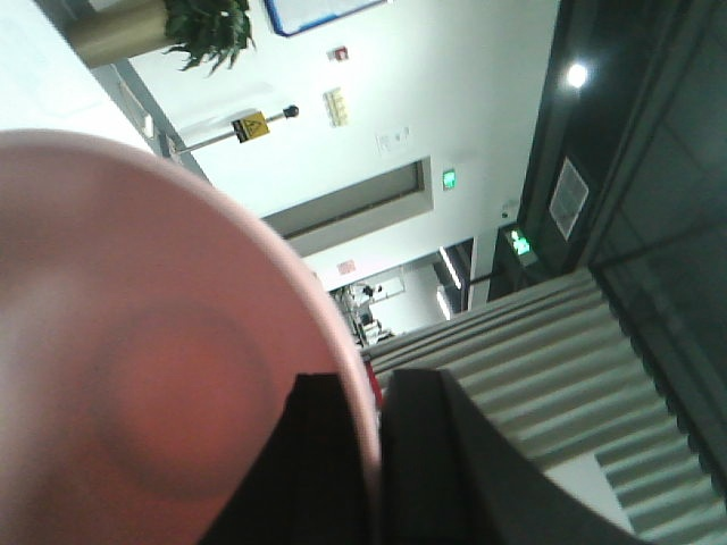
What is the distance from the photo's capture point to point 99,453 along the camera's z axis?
0.15 m

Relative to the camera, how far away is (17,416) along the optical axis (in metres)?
0.14

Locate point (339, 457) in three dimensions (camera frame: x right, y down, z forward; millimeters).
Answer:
(-3, 30, 85)

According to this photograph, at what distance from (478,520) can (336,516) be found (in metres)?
0.02

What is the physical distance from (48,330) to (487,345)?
132.13 inches

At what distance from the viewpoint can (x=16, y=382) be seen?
144 mm

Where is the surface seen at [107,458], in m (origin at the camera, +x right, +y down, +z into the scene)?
(-0.068, 0.054, 0.152)

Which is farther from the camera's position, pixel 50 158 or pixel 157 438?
pixel 157 438

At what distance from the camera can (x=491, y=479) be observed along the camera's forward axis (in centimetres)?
7.6

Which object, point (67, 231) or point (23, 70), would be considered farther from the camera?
point (23, 70)

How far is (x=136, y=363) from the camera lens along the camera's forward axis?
0.497 ft

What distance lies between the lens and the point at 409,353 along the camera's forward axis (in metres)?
3.36

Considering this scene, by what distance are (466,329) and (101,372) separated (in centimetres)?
335.4

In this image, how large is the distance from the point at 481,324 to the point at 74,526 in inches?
133.11

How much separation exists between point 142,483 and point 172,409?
0.02 m

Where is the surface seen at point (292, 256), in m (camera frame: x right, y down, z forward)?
(-0.013, -0.001, 0.106)

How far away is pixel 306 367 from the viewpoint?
13.7 cm

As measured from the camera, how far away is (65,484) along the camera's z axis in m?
0.15

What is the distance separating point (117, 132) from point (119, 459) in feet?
2.07

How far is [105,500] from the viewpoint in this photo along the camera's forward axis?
14.9 cm

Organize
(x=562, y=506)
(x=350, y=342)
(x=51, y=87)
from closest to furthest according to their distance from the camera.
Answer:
1. (x=562, y=506)
2. (x=350, y=342)
3. (x=51, y=87)

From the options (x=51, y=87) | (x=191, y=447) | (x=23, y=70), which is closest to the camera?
(x=191, y=447)
